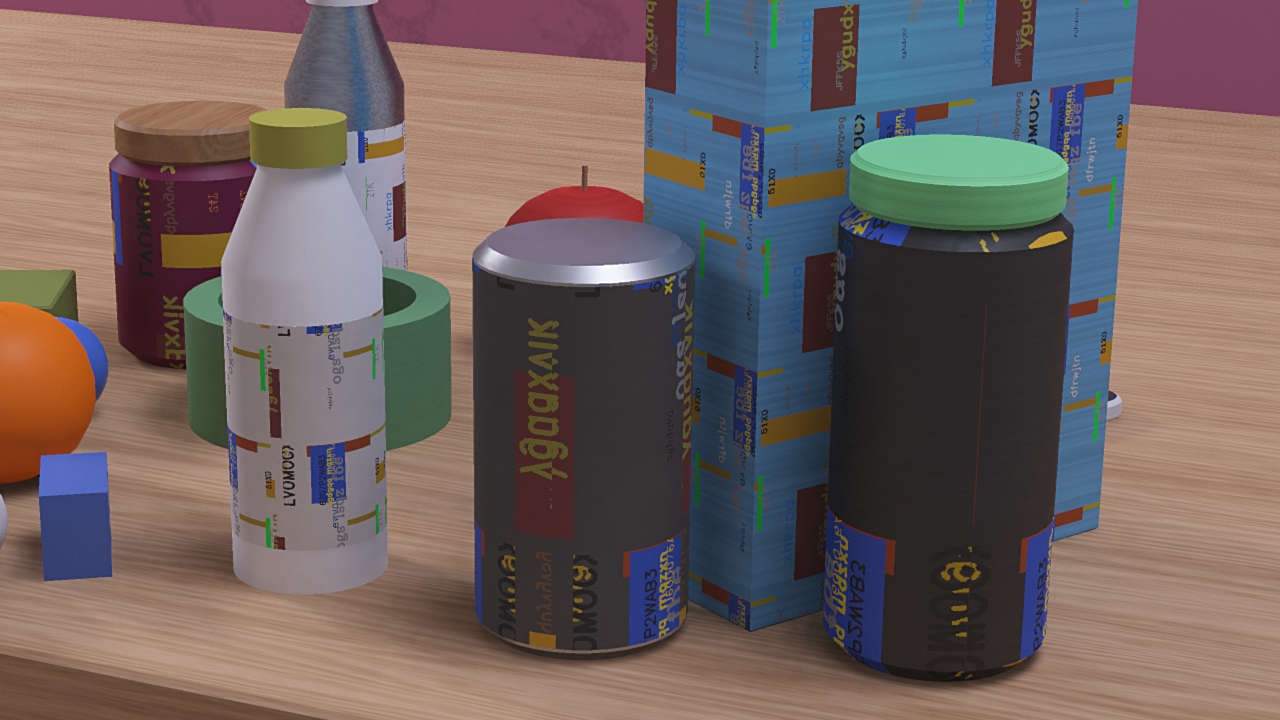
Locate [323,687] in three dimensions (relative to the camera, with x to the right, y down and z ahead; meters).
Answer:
(-0.092, 0.095, 0.687)

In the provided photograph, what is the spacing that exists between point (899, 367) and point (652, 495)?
0.084 m

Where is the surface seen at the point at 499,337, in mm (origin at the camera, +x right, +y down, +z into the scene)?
(-41, -7, 685)

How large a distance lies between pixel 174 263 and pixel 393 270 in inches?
3.57

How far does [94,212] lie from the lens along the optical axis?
1239 mm

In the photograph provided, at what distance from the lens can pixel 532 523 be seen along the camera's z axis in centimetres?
69.4

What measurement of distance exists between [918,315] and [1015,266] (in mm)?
30

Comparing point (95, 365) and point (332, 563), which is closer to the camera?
point (332, 563)

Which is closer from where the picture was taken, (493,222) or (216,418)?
(216,418)

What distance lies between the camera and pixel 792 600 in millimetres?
736

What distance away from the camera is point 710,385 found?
2.374 feet

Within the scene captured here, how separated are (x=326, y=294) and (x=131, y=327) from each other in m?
0.277

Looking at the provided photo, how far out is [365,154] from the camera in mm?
989

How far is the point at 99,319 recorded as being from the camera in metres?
1.048

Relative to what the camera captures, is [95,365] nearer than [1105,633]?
No

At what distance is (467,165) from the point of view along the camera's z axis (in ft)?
4.462

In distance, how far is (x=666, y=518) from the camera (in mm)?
703
